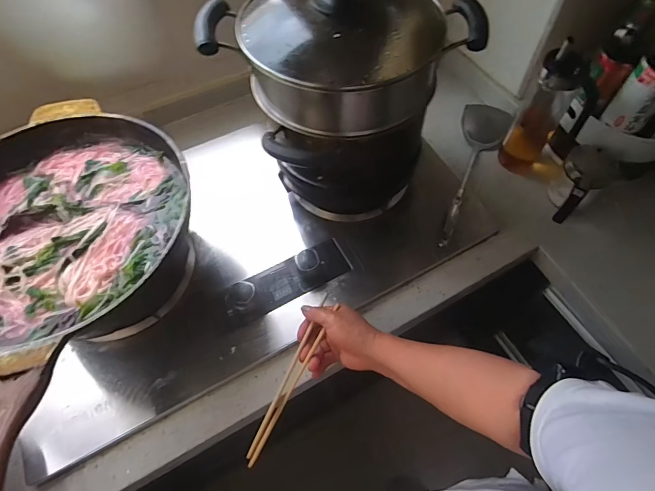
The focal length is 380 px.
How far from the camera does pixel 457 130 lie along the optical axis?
0.716m

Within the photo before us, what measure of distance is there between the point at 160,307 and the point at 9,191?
246 mm

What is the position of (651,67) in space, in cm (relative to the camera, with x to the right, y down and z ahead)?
(44.2, -24.3, 47.5)

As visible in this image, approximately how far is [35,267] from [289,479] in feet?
2.997

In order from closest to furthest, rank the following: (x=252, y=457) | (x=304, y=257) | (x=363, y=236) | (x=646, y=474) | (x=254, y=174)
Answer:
(x=646, y=474) < (x=252, y=457) < (x=304, y=257) < (x=363, y=236) < (x=254, y=174)

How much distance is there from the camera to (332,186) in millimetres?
558

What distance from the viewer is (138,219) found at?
0.507 metres

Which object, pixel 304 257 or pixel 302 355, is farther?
pixel 304 257

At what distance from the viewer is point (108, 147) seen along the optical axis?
1.895 feet

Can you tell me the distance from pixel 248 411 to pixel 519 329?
0.709m

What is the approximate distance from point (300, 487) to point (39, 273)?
3.067 feet

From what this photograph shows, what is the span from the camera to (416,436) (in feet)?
3.629

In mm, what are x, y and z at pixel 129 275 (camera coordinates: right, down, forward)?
(-232, 35, 469)

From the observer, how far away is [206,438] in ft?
1.699

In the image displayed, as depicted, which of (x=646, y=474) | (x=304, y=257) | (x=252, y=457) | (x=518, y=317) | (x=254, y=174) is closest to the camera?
(x=646, y=474)

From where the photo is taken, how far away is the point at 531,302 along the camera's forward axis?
0.859 metres

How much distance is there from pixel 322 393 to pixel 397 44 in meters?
1.004

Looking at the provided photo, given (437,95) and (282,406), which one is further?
(437,95)

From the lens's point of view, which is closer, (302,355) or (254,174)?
(302,355)

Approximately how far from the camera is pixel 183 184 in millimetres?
526

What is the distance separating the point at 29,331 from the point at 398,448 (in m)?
1.003

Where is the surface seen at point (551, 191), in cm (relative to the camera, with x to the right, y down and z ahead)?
(39.4, -9.5, 62.8)

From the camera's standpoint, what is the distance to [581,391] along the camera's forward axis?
0.942ft
